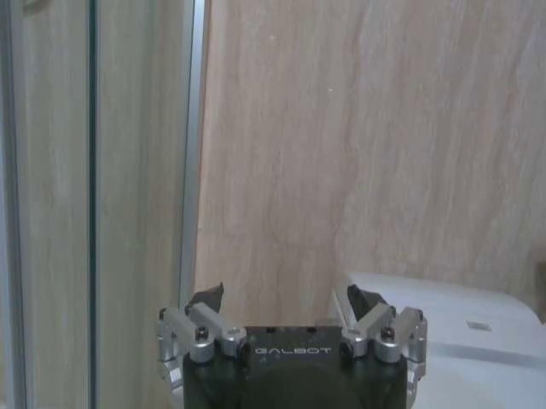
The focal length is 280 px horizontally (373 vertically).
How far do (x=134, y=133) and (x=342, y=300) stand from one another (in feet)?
1.860

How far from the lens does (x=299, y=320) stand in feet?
2.537

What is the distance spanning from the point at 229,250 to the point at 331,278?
28.5 centimetres

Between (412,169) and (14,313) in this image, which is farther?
(412,169)

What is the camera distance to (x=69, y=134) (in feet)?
2.201

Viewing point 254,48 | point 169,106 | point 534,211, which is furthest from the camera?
point 534,211

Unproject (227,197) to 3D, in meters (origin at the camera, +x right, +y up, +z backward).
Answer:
(-0.128, 0.029, -0.718)

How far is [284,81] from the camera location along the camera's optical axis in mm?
679

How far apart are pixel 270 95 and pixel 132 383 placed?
2.038 feet

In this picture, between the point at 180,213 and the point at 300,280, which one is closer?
the point at 180,213

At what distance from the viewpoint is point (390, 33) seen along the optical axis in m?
0.668

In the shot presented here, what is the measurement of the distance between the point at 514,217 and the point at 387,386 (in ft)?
2.897

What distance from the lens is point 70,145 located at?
0.672 meters

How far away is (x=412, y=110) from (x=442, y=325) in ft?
1.305

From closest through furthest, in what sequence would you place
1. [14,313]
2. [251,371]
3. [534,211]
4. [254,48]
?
[251,371], [14,313], [254,48], [534,211]

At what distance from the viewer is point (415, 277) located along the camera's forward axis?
773 mm

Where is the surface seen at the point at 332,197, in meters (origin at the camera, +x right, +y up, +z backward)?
(0.146, 0.029, -0.726)

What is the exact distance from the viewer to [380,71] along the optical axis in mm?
680

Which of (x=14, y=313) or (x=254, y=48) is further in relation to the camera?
(x=254, y=48)

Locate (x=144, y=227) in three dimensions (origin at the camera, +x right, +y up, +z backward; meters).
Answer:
(-0.298, -0.027, -0.621)

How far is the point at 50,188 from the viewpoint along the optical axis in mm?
680

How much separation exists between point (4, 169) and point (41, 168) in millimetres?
429

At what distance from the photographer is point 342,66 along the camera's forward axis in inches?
26.63
